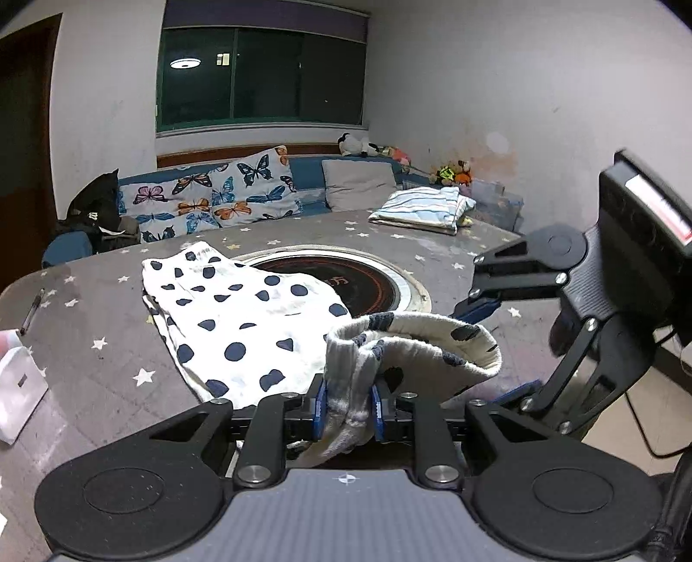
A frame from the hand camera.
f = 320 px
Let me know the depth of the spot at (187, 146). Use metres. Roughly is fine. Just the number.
2.13
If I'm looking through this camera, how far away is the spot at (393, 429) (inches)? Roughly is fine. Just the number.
4
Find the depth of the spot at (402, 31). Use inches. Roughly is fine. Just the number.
84
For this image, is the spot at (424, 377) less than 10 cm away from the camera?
no
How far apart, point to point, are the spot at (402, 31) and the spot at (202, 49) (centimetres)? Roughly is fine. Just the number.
180
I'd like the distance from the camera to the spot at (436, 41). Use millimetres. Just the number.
1919
